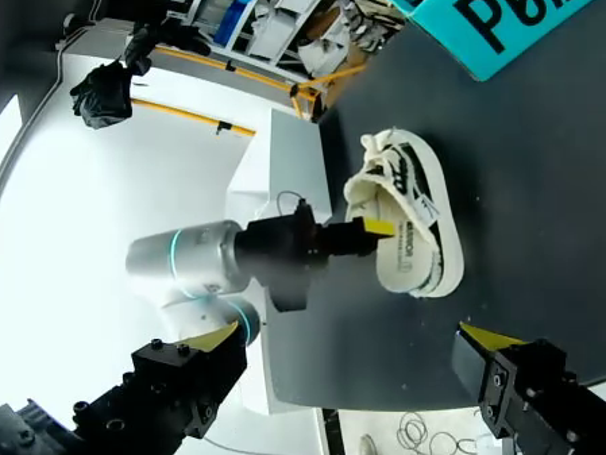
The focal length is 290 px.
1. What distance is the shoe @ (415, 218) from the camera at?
About 29.5 cm.
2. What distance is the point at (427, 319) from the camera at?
About 33.1 cm.
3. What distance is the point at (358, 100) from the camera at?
About 57.9 cm.
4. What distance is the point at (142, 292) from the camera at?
About 37.0 cm.
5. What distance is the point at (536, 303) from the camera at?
About 20.6 cm.
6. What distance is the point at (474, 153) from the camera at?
About 30.5 cm.
